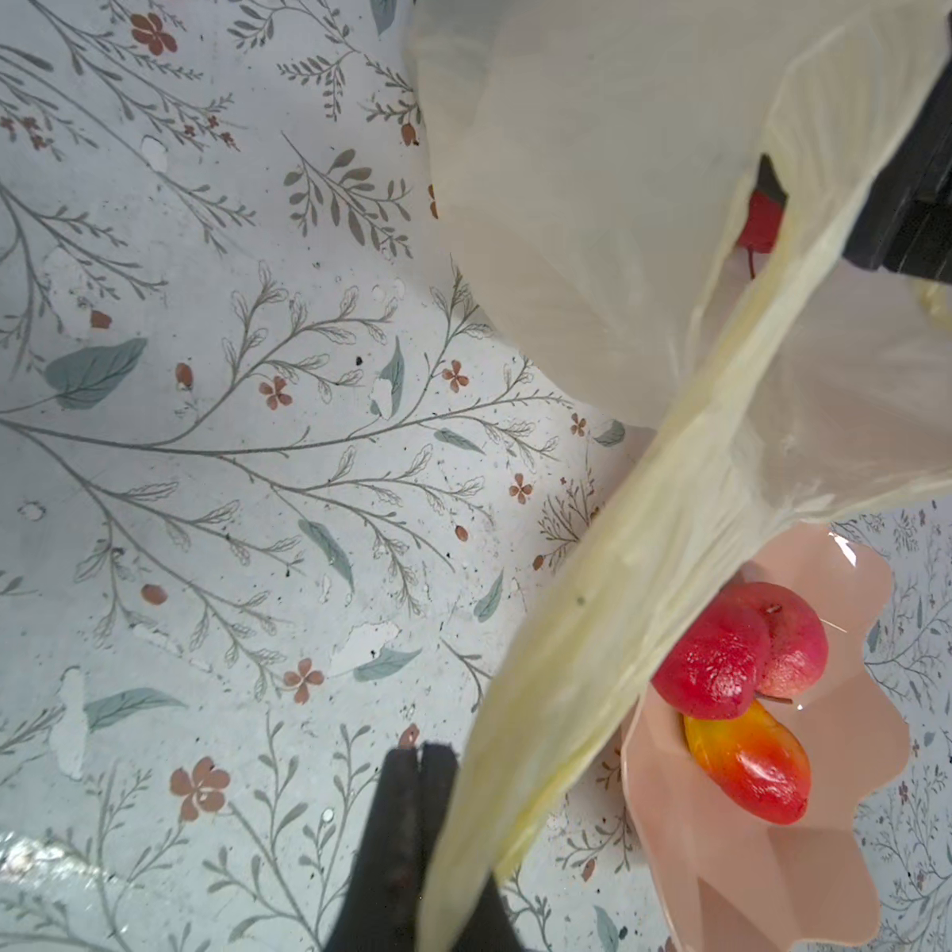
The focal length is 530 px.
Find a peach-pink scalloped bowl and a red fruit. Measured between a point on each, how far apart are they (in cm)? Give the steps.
Peach-pink scalloped bowl: pixel (762, 887), depth ≈ 27.8 cm
Red fruit: pixel (710, 669), depth ≈ 25.7 cm
Gap in the image plane ≈ 12.0 cm
Depth gap = 27.8 - 25.7 = 2.1 cm
Total distance = √(gap in the image plane² + depth gap²) = √(12.0² + 2.1²) = 12.2 cm
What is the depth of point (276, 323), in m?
0.208
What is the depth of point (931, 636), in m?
0.521
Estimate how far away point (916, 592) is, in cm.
50.9
